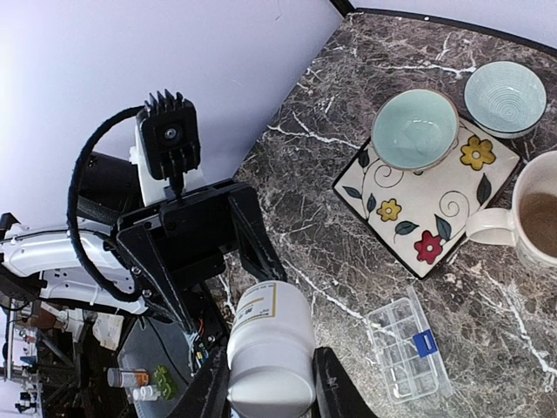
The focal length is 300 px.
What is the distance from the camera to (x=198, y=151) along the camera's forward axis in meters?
0.186

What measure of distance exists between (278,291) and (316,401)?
50 mm

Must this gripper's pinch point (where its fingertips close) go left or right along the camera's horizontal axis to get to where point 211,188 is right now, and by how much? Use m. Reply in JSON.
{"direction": "left", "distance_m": 0.046}

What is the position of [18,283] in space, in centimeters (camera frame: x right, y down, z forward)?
(-35.5, 10.4, 30.8)

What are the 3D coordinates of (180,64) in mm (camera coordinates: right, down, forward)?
(-180, -291, 534)

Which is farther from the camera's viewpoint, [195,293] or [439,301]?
[195,293]

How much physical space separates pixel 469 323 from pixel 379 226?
0.580ft

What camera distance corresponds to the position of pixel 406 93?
353 mm

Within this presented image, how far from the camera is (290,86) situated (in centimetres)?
67.7

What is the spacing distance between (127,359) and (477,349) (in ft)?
3.001

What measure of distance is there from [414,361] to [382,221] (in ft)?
0.632

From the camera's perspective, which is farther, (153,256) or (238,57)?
(238,57)

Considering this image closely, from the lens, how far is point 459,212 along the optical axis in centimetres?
32.2

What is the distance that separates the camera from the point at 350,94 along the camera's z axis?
1.692ft

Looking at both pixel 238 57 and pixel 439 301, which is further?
pixel 238 57

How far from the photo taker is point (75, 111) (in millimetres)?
473

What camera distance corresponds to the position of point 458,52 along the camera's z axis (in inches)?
14.91

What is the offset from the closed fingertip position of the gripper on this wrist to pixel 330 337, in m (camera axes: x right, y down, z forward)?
(0.087, 0.134, 0.309)

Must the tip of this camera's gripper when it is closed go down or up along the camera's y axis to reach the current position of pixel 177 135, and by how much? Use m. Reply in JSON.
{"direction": "up", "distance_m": 0.097}

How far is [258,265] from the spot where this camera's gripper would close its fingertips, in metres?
0.093

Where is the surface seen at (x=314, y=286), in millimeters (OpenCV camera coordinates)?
(69, 120, 449)

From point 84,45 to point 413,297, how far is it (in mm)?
673

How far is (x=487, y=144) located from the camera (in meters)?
0.310

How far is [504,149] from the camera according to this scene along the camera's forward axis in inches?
11.47

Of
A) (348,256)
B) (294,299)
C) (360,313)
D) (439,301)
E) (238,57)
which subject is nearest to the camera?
(294,299)

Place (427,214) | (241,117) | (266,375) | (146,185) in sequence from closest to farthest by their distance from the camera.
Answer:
(266,375) → (146,185) → (427,214) → (241,117)

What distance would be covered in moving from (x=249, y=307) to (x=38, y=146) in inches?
23.55
